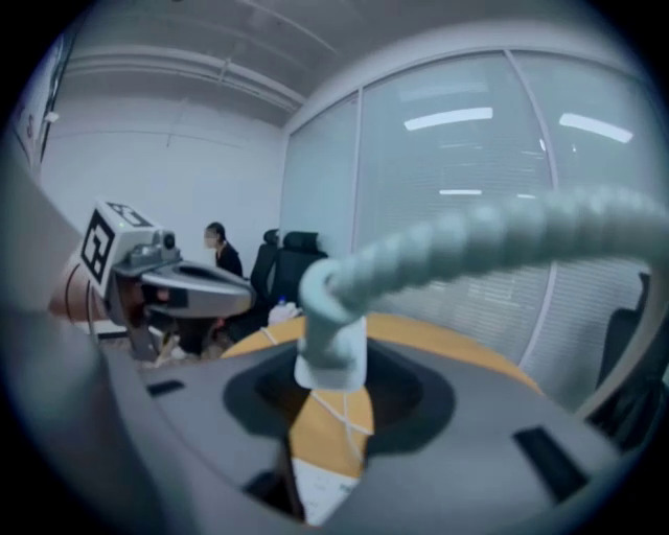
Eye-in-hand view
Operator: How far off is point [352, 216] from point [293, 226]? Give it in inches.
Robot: ~30.9 inches
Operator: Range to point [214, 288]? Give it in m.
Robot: ~0.114 meters
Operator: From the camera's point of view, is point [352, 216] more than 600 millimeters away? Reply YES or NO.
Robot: YES
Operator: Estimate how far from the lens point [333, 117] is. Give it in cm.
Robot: ~110.2 centimeters
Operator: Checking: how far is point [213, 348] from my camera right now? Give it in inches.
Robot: ~46.3 inches
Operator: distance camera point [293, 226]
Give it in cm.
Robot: ~157.0 centimeters
